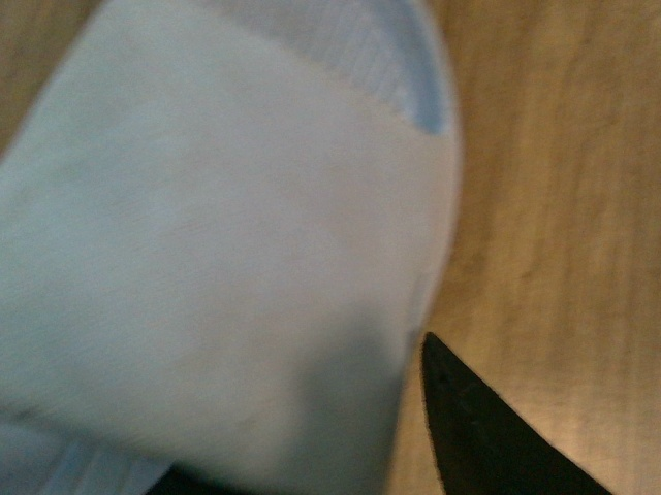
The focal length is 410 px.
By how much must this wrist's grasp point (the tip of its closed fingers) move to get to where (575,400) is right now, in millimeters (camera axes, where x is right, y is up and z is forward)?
(68, -24, 26)

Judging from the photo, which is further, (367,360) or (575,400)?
(575,400)

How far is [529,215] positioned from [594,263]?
0.089 feet

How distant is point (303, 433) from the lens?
7.1cm

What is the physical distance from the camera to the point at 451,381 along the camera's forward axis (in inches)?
3.14

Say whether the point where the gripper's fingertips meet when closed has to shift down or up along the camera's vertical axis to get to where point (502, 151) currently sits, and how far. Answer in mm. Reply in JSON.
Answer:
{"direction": "up", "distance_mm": 54}

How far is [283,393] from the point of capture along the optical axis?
0.065 metres

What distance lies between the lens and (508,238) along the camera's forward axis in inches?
4.90

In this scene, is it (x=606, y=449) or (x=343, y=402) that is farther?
(x=606, y=449)

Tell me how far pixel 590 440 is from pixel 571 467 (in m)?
0.083

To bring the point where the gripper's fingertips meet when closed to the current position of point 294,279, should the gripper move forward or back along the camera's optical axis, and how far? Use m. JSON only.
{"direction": "back", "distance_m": 0.023}

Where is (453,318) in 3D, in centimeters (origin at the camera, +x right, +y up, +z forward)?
(3.5, -1.9, 11.8)

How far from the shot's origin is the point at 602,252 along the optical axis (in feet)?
0.429

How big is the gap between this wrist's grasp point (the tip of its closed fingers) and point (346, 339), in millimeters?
20

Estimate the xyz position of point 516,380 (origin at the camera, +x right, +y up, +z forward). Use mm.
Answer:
(56, -38, 123)

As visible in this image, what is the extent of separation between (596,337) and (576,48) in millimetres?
95

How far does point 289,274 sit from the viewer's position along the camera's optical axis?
7.7 cm

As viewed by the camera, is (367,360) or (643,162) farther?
(643,162)

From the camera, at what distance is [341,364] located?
0.080 metres

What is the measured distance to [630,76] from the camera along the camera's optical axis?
0.142 metres

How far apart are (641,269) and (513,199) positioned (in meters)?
0.053

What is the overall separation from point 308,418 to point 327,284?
0.025m

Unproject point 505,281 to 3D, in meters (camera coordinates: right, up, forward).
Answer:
(0.053, -0.009, 0.123)

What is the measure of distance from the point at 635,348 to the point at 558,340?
0.031 meters

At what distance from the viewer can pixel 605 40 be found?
0.459 ft
